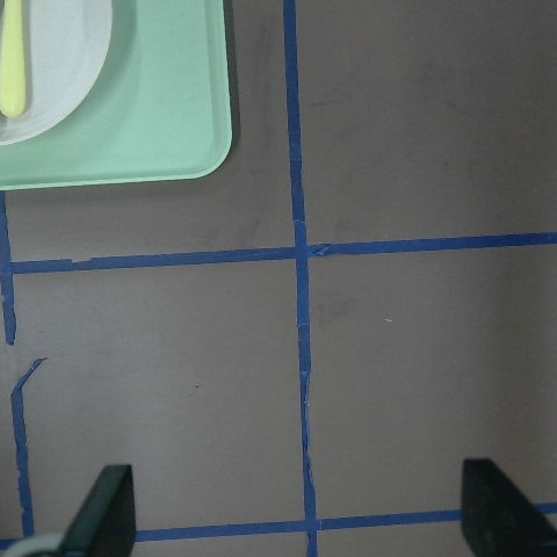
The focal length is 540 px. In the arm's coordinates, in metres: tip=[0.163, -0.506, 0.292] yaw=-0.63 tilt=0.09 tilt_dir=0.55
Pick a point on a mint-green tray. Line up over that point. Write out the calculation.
Mint-green tray: pixel (152, 121)
Where the gripper would land: (259, 341)
Error right in the image ≈ -0.083 m
Error up in the image ≈ 0.182 m
Image right, in the arm's axes = (cos(yaw), sin(yaw)) = (cos(-0.63), sin(-0.63)) = (0.808, -0.589)
Image up, in the arm's axes = (-sin(yaw), cos(yaw)) = (0.589, 0.808)
Move = error right × image right + error up × image up = -0.083 × (0.808, -0.589) + 0.182 × (0.589, 0.808) = (0.040, 0.196) m
Target = tip + move = (0.163, -0.506) + (0.040, 0.196) = (0.203, -0.310) m
Length of the move = √(0.040² + 0.196²) = 0.200 m
Lined up to begin with (within 0.02 m)? 0.200 ≥ 0.02, so no
